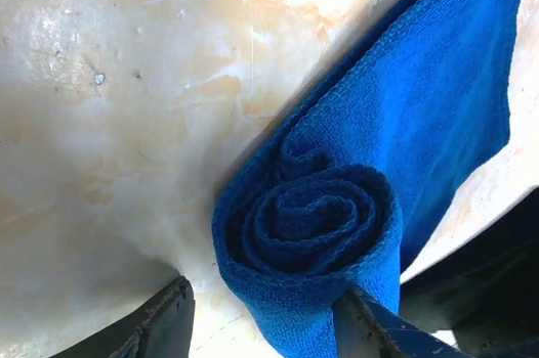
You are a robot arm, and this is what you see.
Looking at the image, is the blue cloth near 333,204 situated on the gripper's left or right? Right
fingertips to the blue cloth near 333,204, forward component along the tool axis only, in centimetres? 1.3 cm
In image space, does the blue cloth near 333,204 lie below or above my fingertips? Above
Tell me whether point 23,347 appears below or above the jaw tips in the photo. Below
